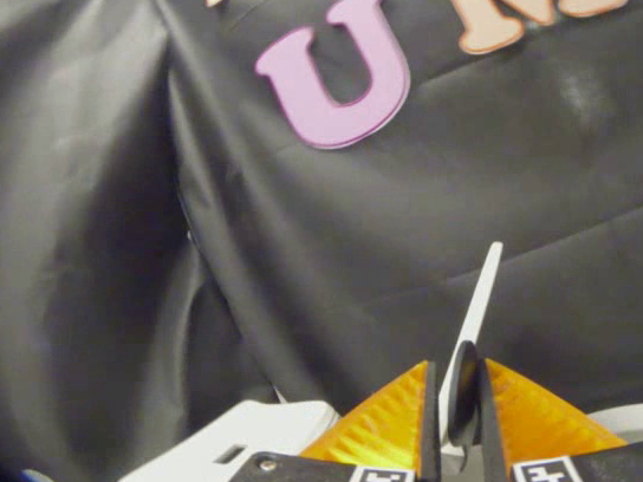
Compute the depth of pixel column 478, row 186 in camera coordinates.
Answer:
0.518 m.
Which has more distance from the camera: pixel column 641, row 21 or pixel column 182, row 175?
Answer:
Pixel column 182, row 175.
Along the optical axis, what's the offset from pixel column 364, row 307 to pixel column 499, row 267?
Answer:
-0.107 m.
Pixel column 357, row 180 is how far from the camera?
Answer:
0.607 m.
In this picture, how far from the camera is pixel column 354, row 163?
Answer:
0.608 m.
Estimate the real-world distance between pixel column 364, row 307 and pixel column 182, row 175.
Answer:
0.481 m.
